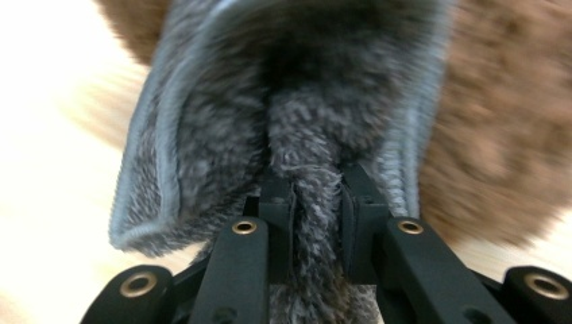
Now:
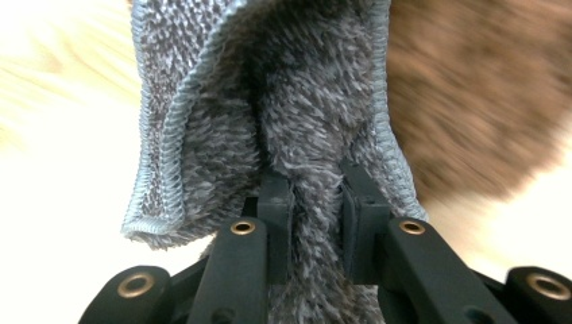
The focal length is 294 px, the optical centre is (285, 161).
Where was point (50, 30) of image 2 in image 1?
[44, 85]
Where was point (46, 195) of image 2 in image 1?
[29, 266]
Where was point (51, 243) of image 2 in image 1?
out of view
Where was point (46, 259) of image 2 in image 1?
out of view
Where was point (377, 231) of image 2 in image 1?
on the gripper
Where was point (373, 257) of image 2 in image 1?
on the gripper
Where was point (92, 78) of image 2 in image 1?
[86, 132]
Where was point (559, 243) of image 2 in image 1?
out of view
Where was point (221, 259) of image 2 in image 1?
on the gripper
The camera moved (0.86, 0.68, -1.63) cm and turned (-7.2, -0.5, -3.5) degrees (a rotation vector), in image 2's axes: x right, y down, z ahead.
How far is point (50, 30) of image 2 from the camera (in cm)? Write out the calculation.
Same point in image 1: (44, 85)
Lens distortion: small
Corrected for the turn = (44, 85) rotated by (7.2, 0.5, 3.5) degrees = (44, 29)
Shift in x = 44 - 50 = -6 px, too small to triangulate
Depth ≈ 22.4 cm
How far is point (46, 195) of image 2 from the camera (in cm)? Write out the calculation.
Same point in image 1: (29, 266)
Lens distortion: small
Corrected for the turn = (29, 266) rotated by (7.2, 0.5, 3.5) degrees = (37, 210)
Shift in y = 210 - 195 = 15 px
Pixels from centre = 210 - 161 = 49 px
Depth = (focal length · move down - pixels from centre · move ahead) / shift = (294 · 0.68 - 49 · (-1.63)) / 15 = (199.92 - (-79.87)) / 15 = 279.79 / 15 = 18.7 cm
